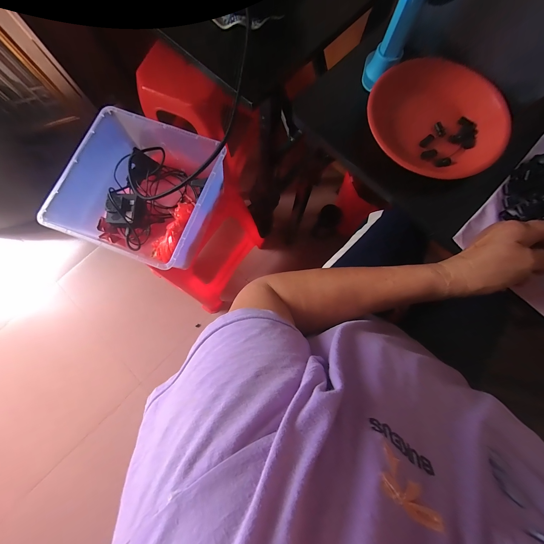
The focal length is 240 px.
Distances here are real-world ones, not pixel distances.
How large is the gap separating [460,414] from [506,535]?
0.08m

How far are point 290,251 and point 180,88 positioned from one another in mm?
710

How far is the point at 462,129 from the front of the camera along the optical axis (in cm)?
35.2

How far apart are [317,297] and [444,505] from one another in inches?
7.50

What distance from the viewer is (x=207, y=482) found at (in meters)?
0.10

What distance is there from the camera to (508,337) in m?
0.56

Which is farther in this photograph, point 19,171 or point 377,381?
point 19,171

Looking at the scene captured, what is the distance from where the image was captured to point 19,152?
3.315ft

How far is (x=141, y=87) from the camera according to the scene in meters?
0.74

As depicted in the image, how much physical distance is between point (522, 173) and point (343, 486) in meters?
0.44

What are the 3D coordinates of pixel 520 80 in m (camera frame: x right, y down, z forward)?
(0.349, -0.269, 0.336)

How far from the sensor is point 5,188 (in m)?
1.01

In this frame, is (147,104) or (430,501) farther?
(147,104)

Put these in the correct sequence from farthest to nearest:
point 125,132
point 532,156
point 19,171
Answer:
point 19,171 > point 125,132 > point 532,156

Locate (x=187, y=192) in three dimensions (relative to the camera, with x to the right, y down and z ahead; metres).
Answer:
(-0.230, -0.215, 0.647)

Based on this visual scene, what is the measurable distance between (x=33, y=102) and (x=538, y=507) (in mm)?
1613

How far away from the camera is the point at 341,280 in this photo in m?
0.29

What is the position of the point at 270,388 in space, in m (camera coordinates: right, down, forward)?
(-0.001, 0.075, 0.154)

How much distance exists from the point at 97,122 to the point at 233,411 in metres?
0.67

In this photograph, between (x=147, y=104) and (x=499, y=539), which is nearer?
(x=499, y=539)

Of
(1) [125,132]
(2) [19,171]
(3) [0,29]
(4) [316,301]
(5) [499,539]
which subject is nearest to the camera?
(5) [499,539]

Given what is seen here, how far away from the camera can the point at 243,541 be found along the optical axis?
85 millimetres

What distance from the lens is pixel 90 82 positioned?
904 millimetres
